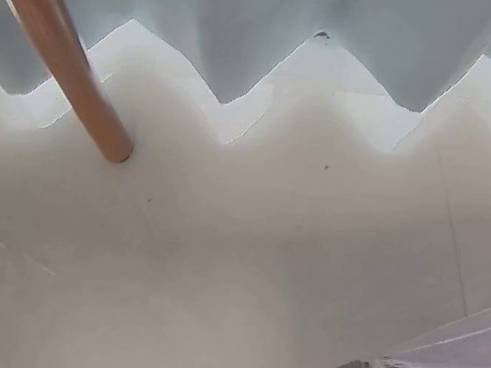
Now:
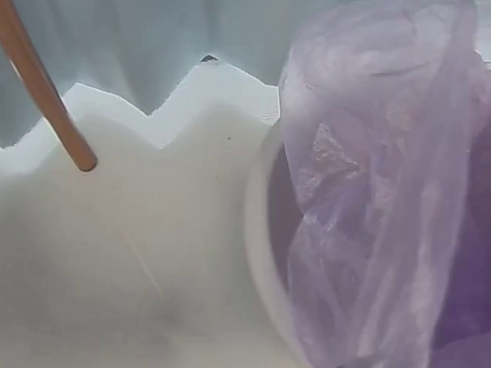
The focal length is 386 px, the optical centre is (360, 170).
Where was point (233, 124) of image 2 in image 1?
[336, 146]
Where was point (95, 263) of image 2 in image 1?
[106, 309]
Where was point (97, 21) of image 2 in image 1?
out of view
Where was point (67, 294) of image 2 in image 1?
[60, 344]
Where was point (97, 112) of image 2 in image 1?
[152, 69]
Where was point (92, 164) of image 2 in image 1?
[124, 153]
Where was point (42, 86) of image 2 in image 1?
[65, 41]
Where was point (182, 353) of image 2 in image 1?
out of view
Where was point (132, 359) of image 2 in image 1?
out of view
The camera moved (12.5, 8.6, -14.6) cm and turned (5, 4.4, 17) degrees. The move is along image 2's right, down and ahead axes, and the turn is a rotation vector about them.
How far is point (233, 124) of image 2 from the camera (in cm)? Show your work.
In image 1: (336, 146)
Lens distortion: small
Corrected for the turn = (336, 146) rotated by (-5, -4.4, -17) degrees = (305, 192)
Shift in x = 305 − 233 = 72 px
Pixels from centre = 305 − 360 = -55 px
Depth = (focal length × move right − pixels from centre × move ahead) ÷ shift = (386 × 12.5 − (-55) × (-14.6)) ÷ 72 = (4825 − 803) ÷ 72 = 4022 ÷ 72 = 55.9 cm
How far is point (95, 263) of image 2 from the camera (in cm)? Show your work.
In image 1: (106, 309)
Lens distortion: too large to triangulate
Estimated depth ≈ 38.7 cm
